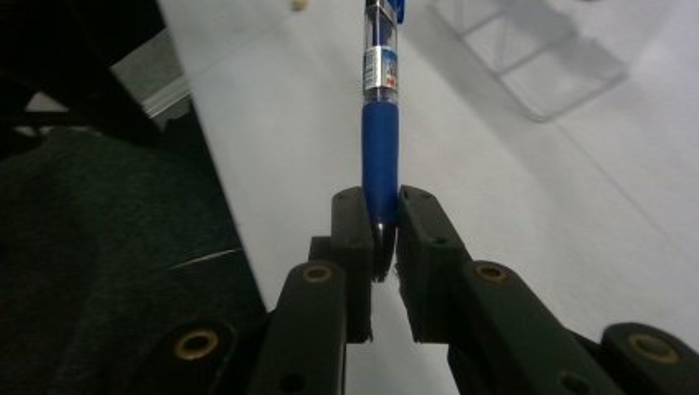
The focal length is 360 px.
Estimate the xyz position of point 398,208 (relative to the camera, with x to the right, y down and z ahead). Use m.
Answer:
(0.013, 0.003, 0.098)

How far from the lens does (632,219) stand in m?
0.176

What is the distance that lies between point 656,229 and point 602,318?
0.051 m

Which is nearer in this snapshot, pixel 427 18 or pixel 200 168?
pixel 427 18

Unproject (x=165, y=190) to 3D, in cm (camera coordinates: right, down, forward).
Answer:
(-13.4, -0.5, 26.1)

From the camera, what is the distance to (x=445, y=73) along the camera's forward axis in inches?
9.28

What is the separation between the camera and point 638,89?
0.645 feet

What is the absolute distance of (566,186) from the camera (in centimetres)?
19.0

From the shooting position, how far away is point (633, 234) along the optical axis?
0.571ft

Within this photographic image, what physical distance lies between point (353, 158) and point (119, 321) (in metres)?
0.176

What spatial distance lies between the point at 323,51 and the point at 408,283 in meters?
0.233

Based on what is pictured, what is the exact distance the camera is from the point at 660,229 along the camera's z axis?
17.1 cm

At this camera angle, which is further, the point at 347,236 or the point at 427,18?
the point at 427,18

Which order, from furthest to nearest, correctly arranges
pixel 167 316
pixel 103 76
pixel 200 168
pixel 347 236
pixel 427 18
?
pixel 103 76 → pixel 200 168 → pixel 427 18 → pixel 167 316 → pixel 347 236

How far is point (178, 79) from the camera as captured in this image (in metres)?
1.165

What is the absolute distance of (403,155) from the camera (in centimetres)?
22.5

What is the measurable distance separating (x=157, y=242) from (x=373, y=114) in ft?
0.656

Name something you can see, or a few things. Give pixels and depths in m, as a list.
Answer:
- pen (379, 124): 0.093 m
- dark sleeve (99, 247): 0.246 m
- box (536, 56): 0.221 m
